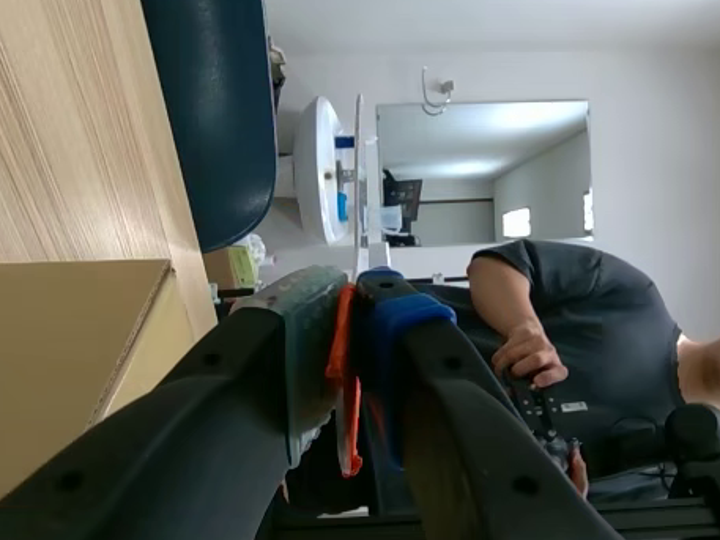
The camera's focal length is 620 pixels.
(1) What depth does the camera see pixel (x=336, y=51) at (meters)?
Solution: Somewhere near 2.75 meters.
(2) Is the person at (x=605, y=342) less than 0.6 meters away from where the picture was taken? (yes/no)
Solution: no
